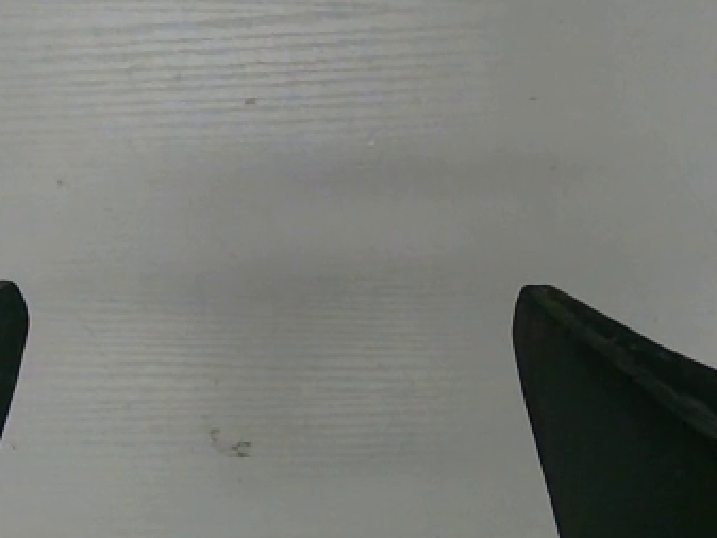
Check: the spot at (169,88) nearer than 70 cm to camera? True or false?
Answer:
True
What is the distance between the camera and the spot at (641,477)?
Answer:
10.1 cm
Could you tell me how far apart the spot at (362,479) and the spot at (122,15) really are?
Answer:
19.1 cm
